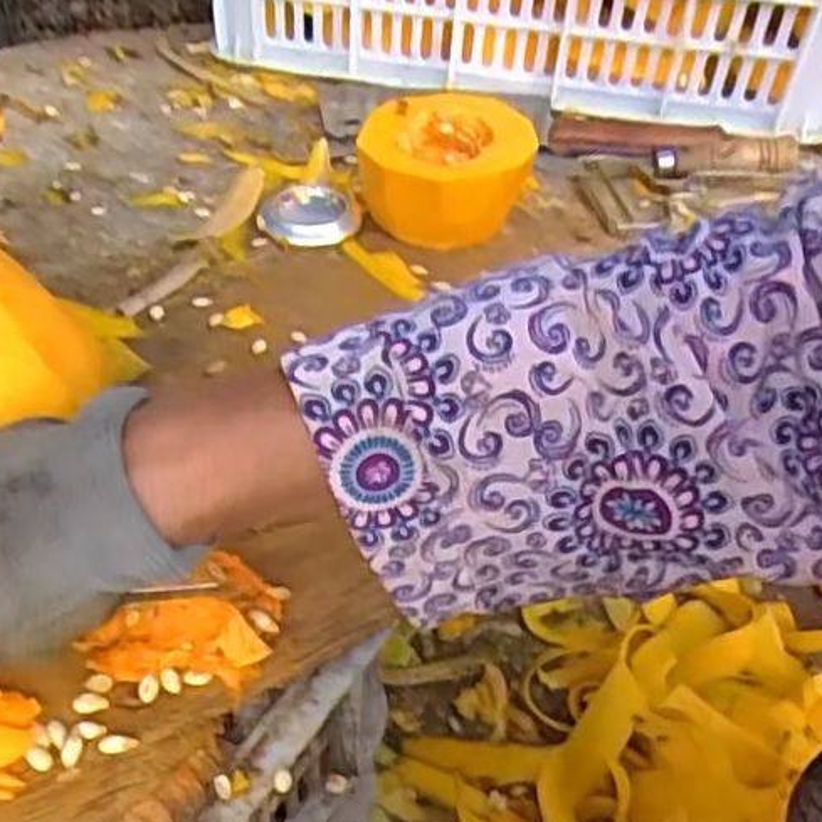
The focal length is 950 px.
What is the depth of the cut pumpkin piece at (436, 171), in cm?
56.1
